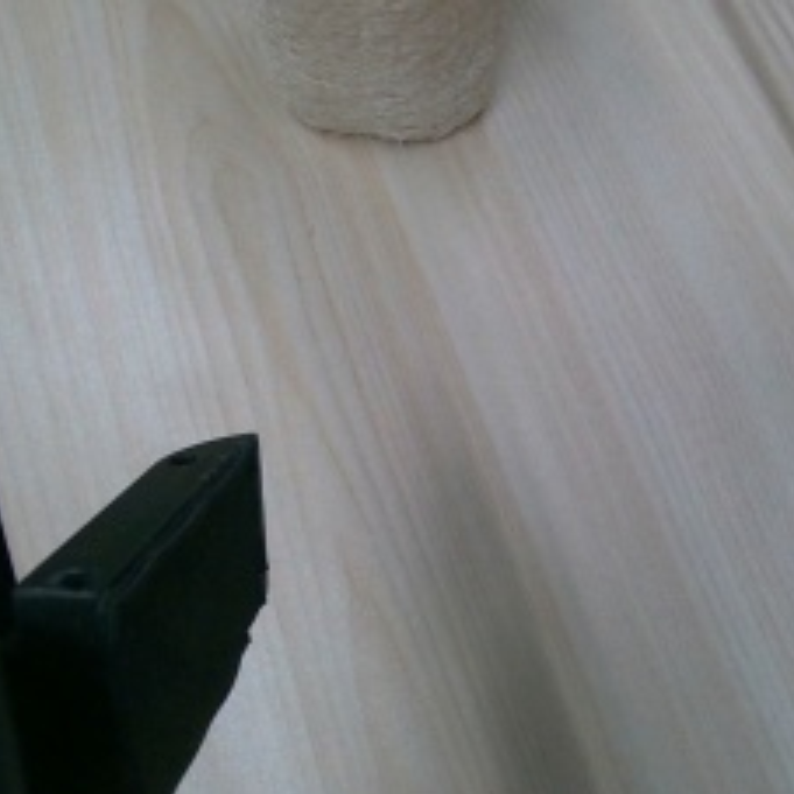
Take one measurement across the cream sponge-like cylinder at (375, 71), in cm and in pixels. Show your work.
Actual span: about 5.0 cm
Endpoints: (278, 71), (494, 71)
Apparent span = 494 - 278 = 216 px
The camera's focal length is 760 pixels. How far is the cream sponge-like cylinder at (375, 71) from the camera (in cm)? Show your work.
Depth = focal length * actual span / apparent span = 760 * 5.0 / 216 = 17.6 cm
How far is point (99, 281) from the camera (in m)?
0.177
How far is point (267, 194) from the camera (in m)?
0.183
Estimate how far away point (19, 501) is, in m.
0.166
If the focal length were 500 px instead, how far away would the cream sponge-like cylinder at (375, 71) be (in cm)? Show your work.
Depth = focal length * actual span / apparent span = 500 * 5.0 / 216 = 11.6 cm
